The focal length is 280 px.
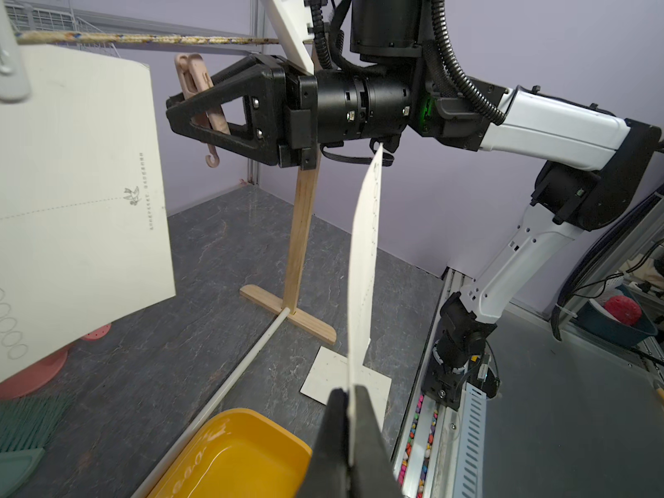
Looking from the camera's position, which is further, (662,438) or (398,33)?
(662,438)

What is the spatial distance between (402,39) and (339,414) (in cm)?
24.0

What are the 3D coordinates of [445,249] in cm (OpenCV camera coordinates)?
(33.5, 0.1, 80.8)

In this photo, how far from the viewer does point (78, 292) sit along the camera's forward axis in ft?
0.592

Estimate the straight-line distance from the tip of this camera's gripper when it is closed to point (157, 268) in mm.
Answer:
184

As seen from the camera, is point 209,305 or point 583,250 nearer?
point 209,305

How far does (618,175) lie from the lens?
305 millimetres

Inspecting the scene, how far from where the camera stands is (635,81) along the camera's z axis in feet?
1.596

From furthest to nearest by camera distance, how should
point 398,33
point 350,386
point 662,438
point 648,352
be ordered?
point 648,352, point 662,438, point 398,33, point 350,386

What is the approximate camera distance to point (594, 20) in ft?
1.573

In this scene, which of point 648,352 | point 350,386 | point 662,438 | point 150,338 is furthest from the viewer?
point 648,352

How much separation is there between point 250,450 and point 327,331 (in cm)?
22.1

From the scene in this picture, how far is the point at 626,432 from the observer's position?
52.1cm

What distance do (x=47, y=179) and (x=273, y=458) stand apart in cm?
38.5

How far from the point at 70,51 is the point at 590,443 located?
31.84 inches

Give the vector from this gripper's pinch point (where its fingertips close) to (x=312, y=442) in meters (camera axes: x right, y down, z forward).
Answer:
(-0.032, 0.217, 0.320)

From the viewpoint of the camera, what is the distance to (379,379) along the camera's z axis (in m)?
0.507

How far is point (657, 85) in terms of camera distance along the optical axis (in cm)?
47.5

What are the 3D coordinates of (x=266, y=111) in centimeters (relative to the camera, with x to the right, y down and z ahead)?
(-4.6, -9.1, 19.8)

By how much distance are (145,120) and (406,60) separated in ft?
0.646

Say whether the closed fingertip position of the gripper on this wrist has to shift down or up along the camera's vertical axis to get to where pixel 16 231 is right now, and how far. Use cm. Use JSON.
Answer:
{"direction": "up", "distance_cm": 5.7}

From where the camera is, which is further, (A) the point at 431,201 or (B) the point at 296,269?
(A) the point at 431,201

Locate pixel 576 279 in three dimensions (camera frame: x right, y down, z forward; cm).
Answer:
(59.4, 6.9, 65.8)

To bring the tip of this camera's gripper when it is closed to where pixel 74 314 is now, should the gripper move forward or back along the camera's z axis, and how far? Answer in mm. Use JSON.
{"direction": "forward", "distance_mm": 84}

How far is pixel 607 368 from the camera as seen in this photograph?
64.0 cm

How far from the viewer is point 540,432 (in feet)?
1.610
